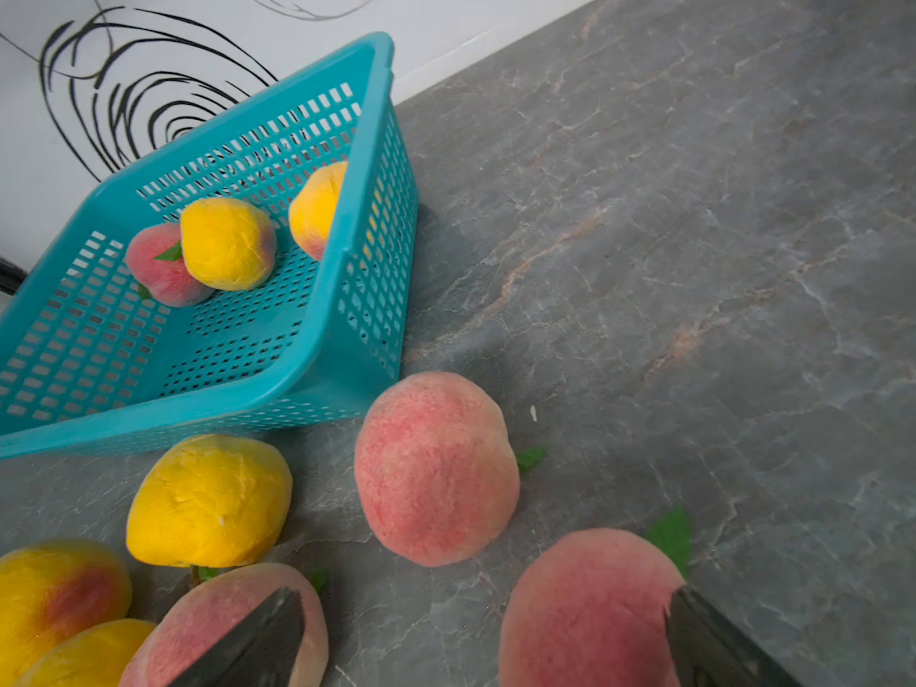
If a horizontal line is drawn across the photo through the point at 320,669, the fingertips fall above it.
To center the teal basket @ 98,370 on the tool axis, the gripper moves 35.1 centimetres left and 8.5 centimetres down.
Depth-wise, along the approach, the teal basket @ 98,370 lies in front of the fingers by 23.0 centimetres.
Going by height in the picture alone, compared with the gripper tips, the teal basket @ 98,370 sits higher.
